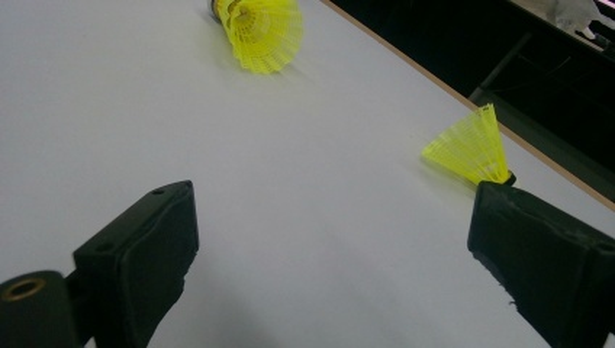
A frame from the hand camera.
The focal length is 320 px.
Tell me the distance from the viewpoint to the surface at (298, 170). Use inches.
8.0
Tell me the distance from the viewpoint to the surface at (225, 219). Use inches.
6.2
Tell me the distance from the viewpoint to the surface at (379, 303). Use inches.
6.2
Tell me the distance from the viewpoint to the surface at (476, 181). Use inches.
10.2
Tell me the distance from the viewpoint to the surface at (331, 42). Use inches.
15.1
